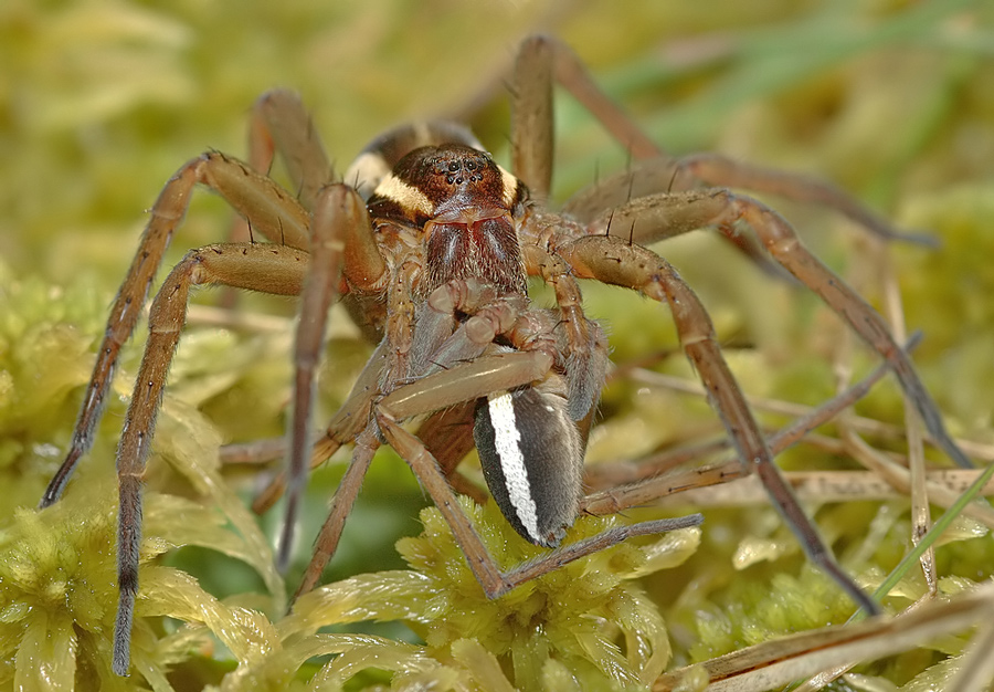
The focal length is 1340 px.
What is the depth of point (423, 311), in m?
0.057
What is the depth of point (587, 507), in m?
0.054
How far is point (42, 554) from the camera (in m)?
0.052
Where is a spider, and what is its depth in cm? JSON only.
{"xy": [465, 308], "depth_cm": 5.6}
